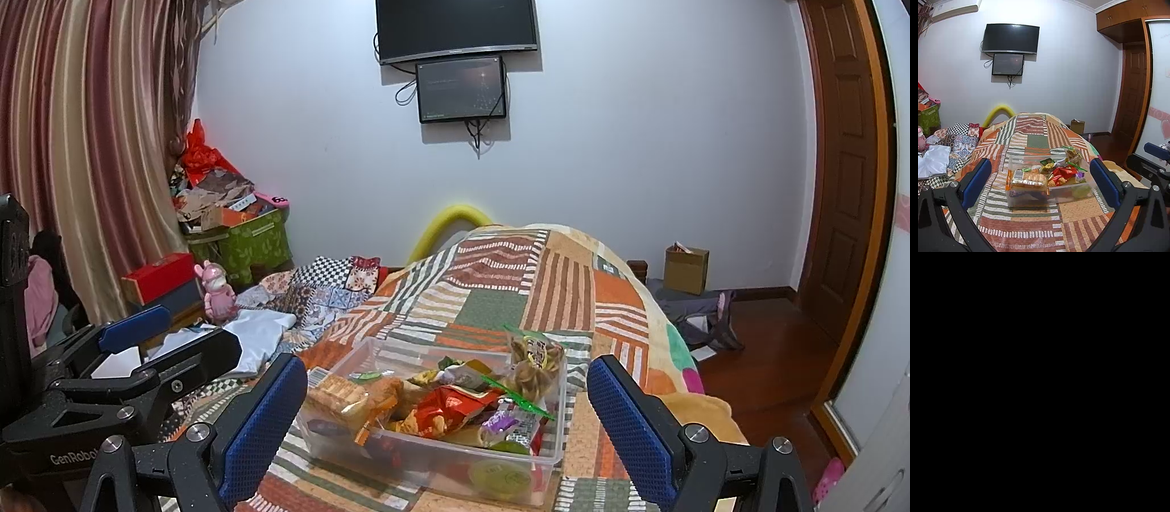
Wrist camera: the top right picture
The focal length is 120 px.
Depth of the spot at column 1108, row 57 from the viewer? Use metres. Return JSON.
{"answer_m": 1.73}
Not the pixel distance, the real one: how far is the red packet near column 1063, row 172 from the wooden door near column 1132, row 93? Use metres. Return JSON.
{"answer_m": 2.19}
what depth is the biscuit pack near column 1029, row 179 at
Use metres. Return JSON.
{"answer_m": 0.23}
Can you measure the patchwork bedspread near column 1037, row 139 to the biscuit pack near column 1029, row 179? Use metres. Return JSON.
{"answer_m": 0.39}
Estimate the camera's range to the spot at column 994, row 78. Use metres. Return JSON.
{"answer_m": 1.37}
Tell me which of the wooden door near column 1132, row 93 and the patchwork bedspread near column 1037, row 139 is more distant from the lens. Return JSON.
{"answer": "wooden door"}
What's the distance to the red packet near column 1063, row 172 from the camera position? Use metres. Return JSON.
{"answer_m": 0.30}
